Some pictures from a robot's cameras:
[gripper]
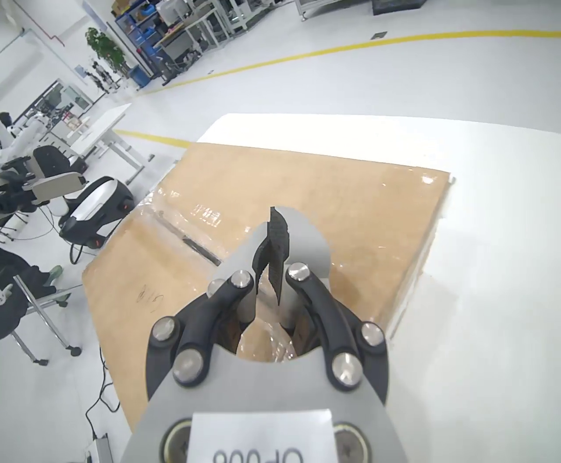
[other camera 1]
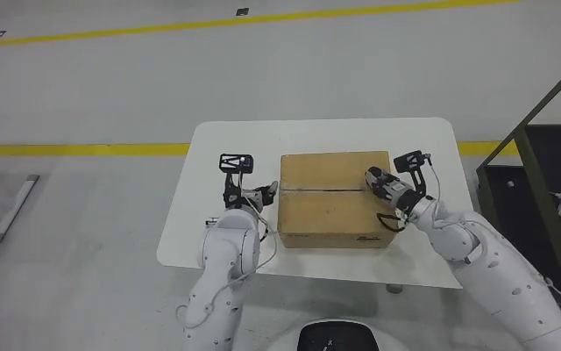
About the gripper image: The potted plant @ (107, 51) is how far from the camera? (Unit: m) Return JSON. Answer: {"value_m": 4.60}
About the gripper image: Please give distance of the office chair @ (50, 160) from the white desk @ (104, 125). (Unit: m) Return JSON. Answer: {"value_m": 1.94}
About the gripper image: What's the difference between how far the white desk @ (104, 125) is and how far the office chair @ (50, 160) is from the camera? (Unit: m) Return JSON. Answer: {"value_m": 1.41}
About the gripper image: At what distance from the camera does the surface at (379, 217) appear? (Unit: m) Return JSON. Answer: {"value_m": 0.13}
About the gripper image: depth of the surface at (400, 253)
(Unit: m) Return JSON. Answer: {"value_m": 0.12}
